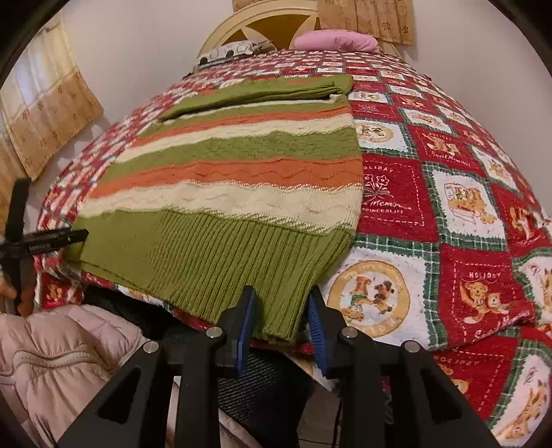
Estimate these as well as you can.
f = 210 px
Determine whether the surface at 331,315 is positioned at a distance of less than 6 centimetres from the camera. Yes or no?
No

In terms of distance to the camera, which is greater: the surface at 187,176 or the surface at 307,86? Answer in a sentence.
The surface at 307,86 is further.

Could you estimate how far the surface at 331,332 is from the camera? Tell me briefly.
About 7.9 centimetres.

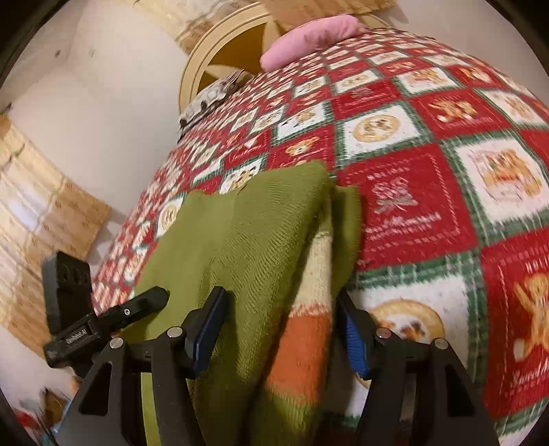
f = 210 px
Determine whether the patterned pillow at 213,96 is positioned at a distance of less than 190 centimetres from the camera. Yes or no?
Yes

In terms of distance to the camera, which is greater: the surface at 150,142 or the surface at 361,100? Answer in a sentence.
The surface at 150,142 is further.

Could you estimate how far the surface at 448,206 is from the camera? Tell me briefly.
About 9.7 centimetres.

